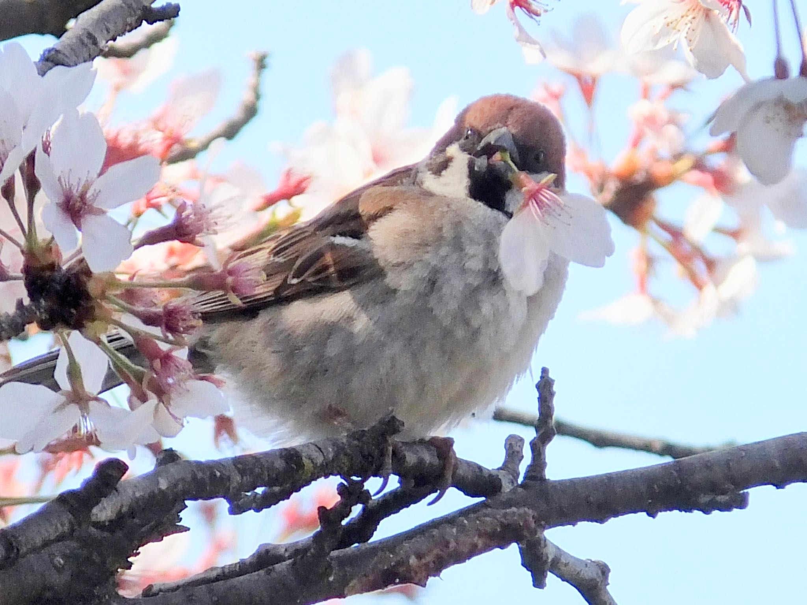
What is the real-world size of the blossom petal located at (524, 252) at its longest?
1.7 cm
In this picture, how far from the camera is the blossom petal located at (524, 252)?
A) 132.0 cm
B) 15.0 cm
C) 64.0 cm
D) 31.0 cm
D)
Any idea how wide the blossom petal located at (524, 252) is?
1.0 cm
